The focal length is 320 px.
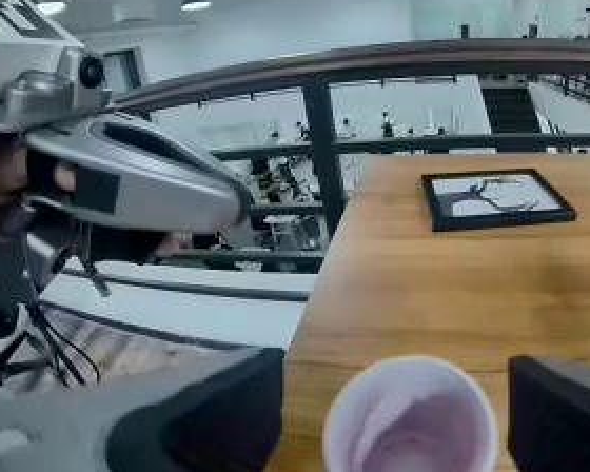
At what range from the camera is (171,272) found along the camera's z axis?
4.828ft

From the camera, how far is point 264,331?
1.176 meters

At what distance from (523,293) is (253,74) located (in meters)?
0.732

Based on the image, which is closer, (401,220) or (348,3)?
(401,220)

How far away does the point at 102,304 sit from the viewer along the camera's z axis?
163.5 centimetres

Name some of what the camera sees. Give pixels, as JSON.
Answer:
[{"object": "purple cup", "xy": [411, 443]}]

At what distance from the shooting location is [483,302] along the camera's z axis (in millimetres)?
272

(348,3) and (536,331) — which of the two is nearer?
(536,331)

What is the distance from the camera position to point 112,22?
3999 mm

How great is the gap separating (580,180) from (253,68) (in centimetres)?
75.1

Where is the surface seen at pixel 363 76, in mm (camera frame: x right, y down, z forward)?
(141, -359, 652)

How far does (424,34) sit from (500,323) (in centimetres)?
603.1

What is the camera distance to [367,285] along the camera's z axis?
1.108ft

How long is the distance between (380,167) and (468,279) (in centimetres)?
33.3

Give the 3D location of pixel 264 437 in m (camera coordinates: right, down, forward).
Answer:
(-0.011, 0.054, 0.083)

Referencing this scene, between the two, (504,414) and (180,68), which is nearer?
(504,414)

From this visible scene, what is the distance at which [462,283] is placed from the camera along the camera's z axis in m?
0.301

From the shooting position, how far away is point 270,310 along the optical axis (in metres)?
1.189
